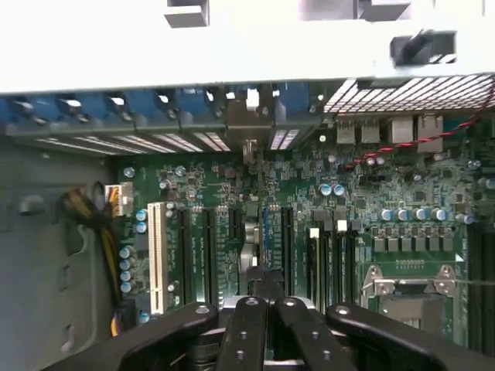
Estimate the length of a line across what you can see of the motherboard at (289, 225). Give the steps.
Physical size: about 27.4 cm
Endpoints: (121, 218), (467, 233)
Apparent size = sqrt((467 - 121)^2 + (233 - 218)^2) = 346 px
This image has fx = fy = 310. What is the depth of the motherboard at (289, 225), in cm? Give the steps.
Distance = focal length * physical size / apparent size = 310 * 27.4 / 346 = 24.5 cm
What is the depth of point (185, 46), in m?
0.09
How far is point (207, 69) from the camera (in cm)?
9.2
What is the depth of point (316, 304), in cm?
23.7
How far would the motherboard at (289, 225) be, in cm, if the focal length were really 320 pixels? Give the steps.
Distance = focal length * physical size / apparent size = 320 * 27.4 / 346 = 25.3 cm
